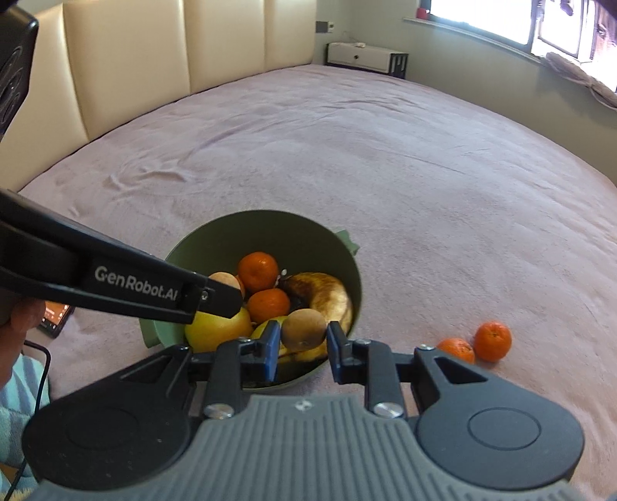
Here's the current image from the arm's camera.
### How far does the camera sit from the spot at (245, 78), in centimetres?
Roughly 113.3cm.

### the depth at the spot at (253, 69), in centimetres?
It's about 113.7cm away.

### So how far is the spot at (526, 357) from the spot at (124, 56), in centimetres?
Just about 122.0cm.

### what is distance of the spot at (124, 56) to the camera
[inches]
About 24.7in.

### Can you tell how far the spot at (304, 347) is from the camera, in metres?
Depth: 0.143m.

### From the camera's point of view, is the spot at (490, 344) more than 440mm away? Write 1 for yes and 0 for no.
0

